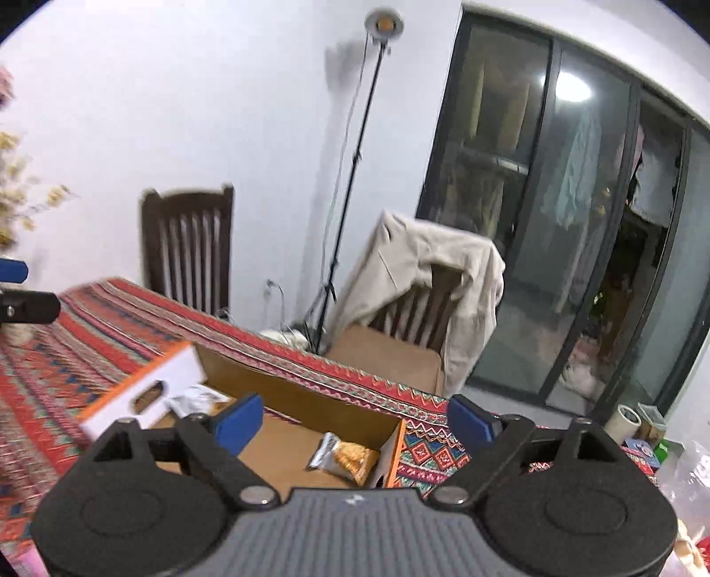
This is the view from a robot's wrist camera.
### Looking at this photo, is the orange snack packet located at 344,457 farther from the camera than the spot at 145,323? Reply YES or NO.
NO

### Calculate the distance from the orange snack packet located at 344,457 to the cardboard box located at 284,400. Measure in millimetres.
My estimate is 115 mm.

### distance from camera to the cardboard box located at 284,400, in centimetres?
42.4 cm.

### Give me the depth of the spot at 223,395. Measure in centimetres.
Approximately 43.5 cm.

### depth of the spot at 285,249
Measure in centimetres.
The spot at 285,249 sits about 166.9 cm away.

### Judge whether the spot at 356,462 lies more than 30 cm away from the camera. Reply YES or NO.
YES

